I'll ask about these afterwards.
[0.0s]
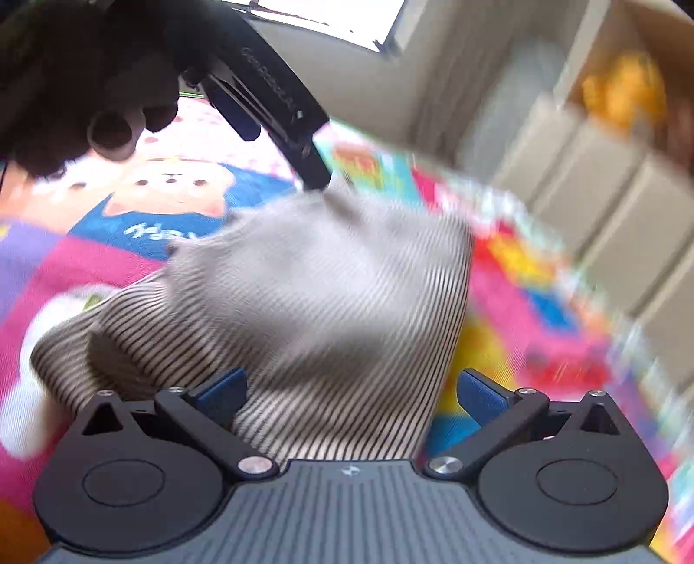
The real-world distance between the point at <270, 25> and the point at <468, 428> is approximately 1448 mm.
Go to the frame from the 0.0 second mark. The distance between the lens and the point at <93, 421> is 61 mm.
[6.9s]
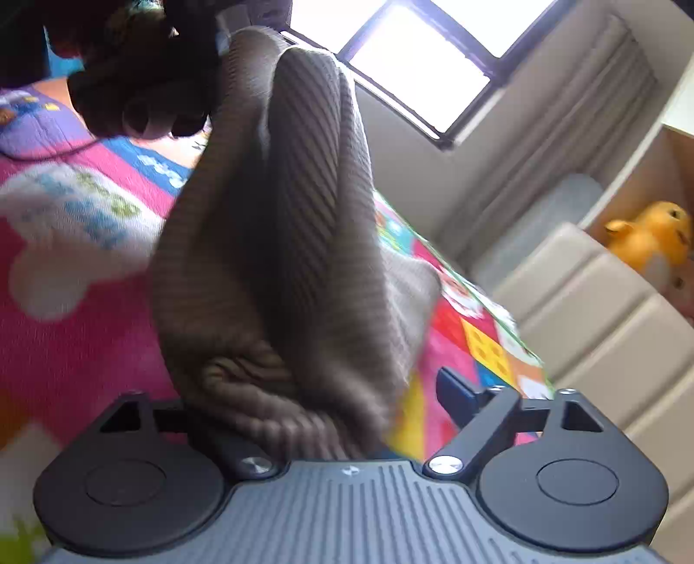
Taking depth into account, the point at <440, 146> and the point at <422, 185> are 225 mm apart.
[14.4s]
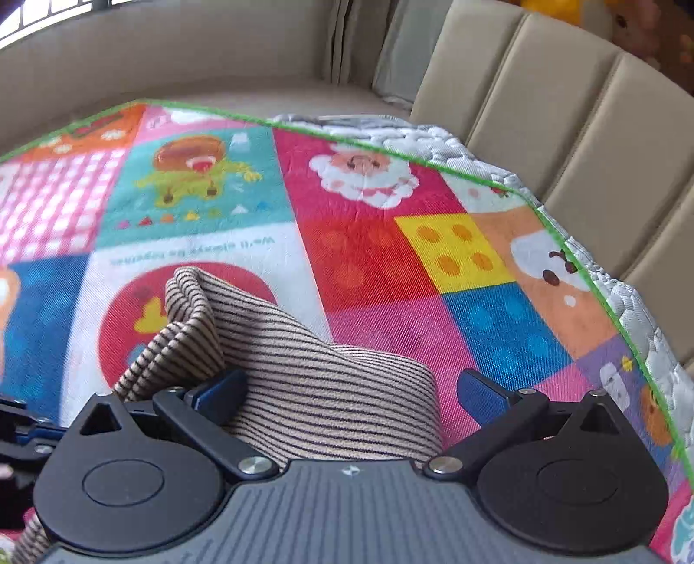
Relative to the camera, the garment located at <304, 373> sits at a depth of 116 mm.
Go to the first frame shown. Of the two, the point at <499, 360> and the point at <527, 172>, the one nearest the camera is the point at <499, 360>.
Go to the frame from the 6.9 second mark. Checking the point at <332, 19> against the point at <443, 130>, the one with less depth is the point at <332, 19>.
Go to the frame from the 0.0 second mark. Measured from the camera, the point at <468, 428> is 168 mm away.
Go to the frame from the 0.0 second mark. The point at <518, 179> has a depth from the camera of 722 mm.
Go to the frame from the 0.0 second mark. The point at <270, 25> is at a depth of 936 mm.
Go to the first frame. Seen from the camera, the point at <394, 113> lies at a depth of 1332 mm.
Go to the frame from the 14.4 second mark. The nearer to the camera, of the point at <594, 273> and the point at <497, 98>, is the point at <594, 273>.
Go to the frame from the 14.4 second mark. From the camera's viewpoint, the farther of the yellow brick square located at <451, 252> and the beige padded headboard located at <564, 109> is the beige padded headboard.
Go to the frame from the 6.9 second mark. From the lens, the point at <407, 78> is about 1224 mm away.
